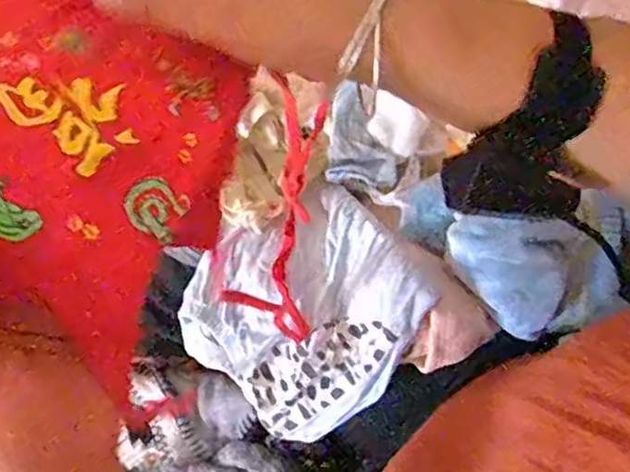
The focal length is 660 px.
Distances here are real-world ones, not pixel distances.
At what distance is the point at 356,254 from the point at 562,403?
220 mm

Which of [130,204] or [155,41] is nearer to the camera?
[130,204]

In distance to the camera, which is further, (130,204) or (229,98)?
(229,98)

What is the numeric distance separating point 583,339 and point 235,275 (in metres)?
0.264

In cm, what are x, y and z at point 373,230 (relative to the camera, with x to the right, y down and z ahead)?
(4.2, -0.4, 47.5)

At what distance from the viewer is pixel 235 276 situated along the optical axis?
1.612ft

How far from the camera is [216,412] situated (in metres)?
0.573

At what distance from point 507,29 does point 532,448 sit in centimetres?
19.3

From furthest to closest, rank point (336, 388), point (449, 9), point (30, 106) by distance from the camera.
point (336, 388)
point (449, 9)
point (30, 106)

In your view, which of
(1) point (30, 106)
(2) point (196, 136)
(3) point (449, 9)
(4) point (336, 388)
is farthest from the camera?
(4) point (336, 388)

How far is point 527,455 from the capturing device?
27.6 centimetres

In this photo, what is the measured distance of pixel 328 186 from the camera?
0.506 meters

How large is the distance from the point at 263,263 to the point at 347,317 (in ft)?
0.245

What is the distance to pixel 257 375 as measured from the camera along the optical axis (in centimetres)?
48.0

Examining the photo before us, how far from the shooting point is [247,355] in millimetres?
491

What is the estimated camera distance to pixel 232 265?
494 millimetres

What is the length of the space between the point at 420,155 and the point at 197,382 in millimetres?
272

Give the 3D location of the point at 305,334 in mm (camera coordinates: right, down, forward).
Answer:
(-6, 70, 466)

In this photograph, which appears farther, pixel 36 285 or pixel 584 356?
pixel 584 356

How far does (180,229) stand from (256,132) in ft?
0.811

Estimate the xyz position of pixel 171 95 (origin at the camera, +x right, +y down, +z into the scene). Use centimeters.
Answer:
(-6.2, -6.0, 28.7)

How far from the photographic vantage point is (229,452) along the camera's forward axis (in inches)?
21.65

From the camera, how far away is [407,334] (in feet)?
1.431
